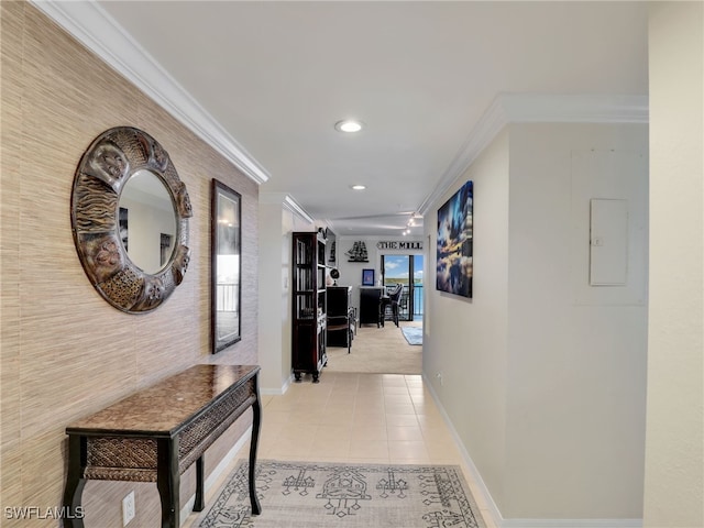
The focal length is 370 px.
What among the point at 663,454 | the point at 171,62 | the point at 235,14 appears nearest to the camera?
the point at 663,454

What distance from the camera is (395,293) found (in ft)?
33.5

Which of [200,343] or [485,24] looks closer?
[485,24]

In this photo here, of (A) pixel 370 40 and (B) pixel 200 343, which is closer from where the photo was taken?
(A) pixel 370 40

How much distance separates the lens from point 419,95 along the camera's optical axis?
6.39 ft

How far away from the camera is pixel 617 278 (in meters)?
2.04

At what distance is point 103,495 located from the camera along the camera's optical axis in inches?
60.4

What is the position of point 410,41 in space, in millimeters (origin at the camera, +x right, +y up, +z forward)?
(235, 891, 1499)

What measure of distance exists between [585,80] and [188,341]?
252cm

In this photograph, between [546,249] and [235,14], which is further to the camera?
[546,249]

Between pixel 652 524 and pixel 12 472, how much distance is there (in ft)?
6.40

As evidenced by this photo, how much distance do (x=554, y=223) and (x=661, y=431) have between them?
119cm

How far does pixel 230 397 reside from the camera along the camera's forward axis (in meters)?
1.88

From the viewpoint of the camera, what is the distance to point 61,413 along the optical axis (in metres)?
1.30

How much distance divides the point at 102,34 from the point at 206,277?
1423 mm

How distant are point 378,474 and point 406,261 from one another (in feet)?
28.3

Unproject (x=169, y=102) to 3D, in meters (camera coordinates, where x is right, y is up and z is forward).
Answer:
(-0.94, 0.83, 1.93)

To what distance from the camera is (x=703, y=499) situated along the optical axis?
981 millimetres

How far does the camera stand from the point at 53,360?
1271 mm

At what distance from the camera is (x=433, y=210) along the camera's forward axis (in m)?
4.52

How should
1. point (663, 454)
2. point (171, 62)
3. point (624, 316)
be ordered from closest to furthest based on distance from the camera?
point (663, 454) < point (171, 62) < point (624, 316)

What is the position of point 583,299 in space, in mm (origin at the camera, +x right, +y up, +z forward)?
(1270, -196, 2057)

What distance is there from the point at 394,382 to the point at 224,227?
3250 millimetres
